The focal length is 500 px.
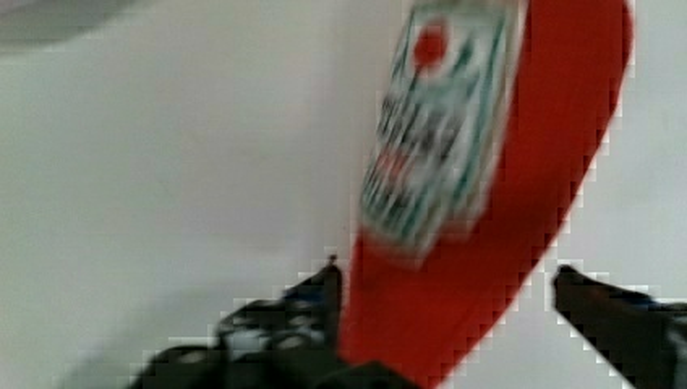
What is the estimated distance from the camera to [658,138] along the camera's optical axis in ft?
0.645

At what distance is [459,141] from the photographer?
0.531ft

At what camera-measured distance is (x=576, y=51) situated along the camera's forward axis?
172 mm

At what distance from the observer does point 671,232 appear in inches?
7.61

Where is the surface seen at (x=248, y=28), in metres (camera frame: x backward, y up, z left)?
(-0.190, 0.061, 0.038)

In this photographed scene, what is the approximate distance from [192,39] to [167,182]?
5.4 cm

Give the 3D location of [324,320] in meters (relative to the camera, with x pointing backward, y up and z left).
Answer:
(-0.117, -0.031, 0.006)

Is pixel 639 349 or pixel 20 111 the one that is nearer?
pixel 639 349

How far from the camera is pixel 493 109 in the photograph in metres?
0.160

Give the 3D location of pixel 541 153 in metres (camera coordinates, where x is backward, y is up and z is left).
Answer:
(-0.172, 0.012, -0.066)

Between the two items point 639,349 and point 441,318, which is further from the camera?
point 441,318

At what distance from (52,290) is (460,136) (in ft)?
0.502

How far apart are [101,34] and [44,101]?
3.2 cm

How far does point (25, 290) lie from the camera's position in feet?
0.591

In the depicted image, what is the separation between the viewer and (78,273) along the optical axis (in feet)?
0.595

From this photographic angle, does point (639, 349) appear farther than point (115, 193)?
No

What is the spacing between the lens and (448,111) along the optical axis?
0.161m

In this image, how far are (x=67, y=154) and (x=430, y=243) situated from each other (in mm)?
135

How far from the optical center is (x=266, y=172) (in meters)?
0.185

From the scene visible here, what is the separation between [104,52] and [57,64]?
0.70 inches

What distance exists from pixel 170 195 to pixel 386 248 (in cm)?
8.1
